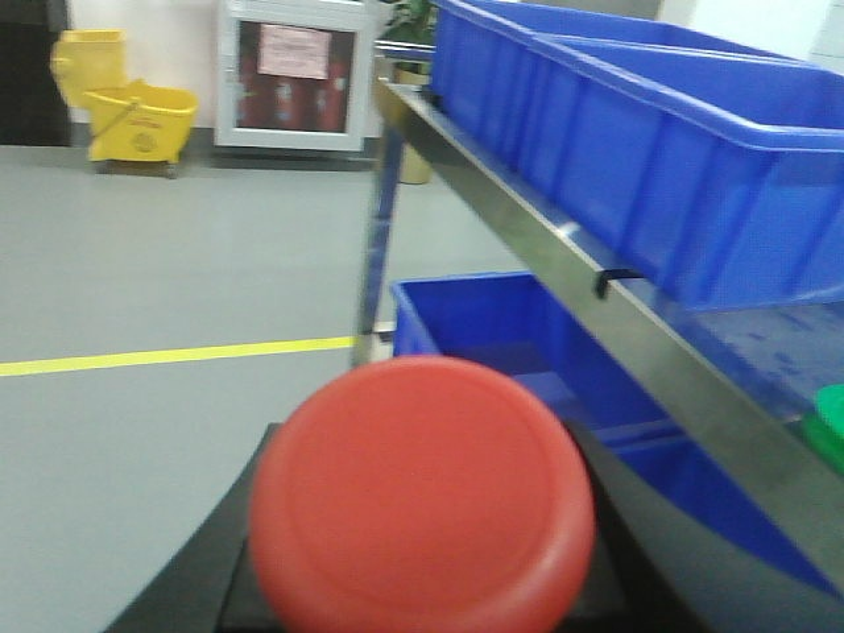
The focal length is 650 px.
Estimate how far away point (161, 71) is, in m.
3.015
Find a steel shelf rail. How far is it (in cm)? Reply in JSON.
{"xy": [736, 416], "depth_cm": 43.7}
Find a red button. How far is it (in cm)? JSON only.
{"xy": [423, 497], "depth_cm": 8.5}
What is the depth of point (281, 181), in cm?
311.5
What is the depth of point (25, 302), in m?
1.933
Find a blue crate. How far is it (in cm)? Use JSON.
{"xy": [699, 161], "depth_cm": 52.5}
